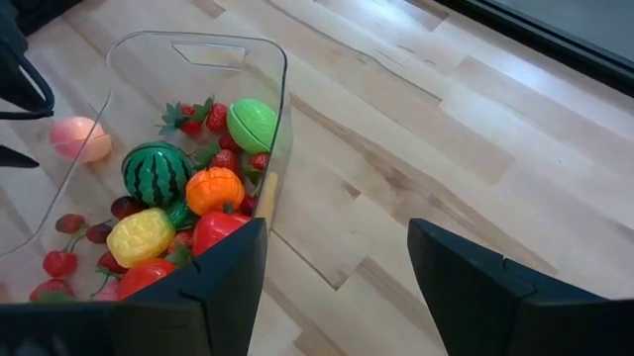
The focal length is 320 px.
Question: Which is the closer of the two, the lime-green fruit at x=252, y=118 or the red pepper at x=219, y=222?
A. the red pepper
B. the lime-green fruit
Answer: A

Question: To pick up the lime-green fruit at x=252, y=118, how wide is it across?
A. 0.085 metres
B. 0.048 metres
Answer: B

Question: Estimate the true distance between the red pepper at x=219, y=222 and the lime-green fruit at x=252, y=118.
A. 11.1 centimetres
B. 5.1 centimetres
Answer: A

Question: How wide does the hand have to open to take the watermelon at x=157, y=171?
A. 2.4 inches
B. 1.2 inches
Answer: A

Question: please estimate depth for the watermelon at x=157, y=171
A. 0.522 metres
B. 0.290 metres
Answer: B

